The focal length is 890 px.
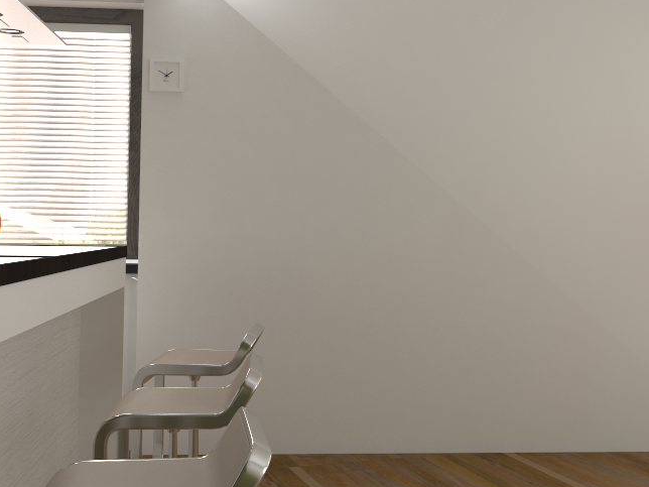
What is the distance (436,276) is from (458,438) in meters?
0.90

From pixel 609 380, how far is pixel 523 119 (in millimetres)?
1544

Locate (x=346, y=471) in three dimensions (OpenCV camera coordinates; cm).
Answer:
(11, 115, 461)

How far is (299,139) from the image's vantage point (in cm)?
491

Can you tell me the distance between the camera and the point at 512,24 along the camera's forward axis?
499 centimetres

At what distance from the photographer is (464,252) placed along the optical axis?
16.4 feet

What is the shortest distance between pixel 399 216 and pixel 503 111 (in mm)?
836

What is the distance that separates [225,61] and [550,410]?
2656 mm

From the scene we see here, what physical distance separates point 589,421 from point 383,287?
4.54 ft

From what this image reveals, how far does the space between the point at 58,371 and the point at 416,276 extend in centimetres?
202

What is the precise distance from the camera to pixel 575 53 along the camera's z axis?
5018 millimetres

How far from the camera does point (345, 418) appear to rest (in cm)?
497

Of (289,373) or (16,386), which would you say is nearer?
(16,386)

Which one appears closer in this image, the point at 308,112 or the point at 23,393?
the point at 23,393

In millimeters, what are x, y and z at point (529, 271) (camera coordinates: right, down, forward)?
(1150, 157, 5024)

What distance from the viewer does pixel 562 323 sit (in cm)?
504

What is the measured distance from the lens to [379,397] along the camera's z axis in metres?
4.97

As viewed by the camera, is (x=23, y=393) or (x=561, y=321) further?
(x=561, y=321)

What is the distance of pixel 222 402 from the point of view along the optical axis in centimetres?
253

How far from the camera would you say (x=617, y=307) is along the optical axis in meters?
5.07

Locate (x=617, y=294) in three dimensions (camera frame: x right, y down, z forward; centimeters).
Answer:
(165, 29, 506)
